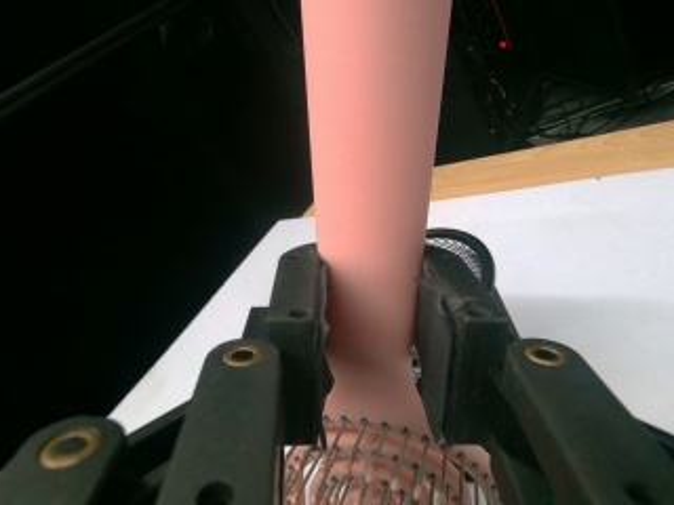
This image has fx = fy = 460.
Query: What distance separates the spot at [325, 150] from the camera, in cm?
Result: 8.4 cm.
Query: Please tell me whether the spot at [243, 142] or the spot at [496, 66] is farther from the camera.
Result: The spot at [496, 66].
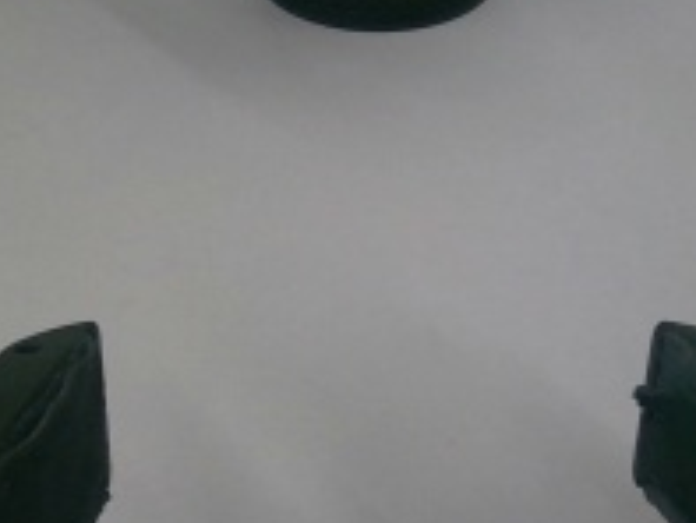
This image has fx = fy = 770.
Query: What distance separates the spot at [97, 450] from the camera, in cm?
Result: 8.7 cm.
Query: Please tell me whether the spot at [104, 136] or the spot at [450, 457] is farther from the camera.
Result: The spot at [104, 136].
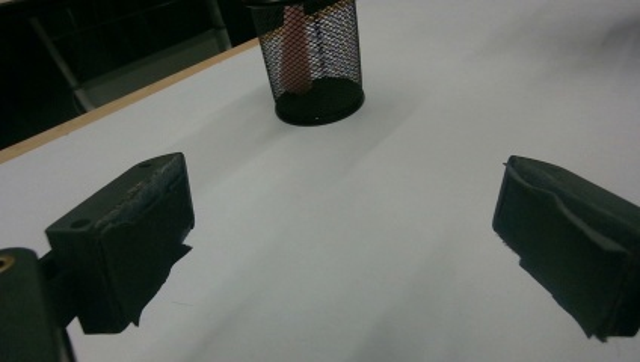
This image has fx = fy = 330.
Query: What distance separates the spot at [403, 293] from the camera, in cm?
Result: 14.6 cm.
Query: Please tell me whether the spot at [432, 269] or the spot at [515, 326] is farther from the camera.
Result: The spot at [432, 269].
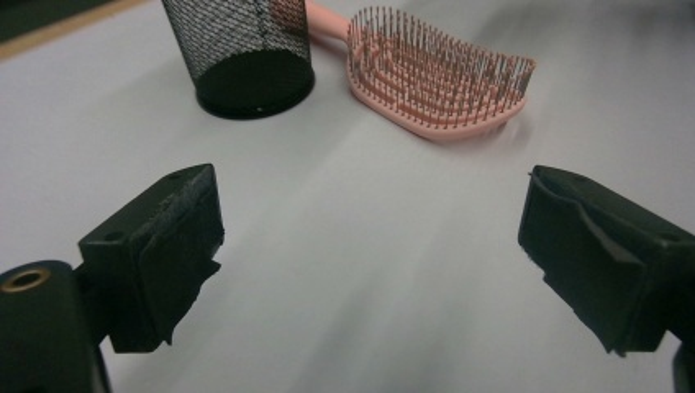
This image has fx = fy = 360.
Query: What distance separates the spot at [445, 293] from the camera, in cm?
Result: 14.0 cm.
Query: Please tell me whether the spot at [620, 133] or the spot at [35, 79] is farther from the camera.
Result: The spot at [35, 79].
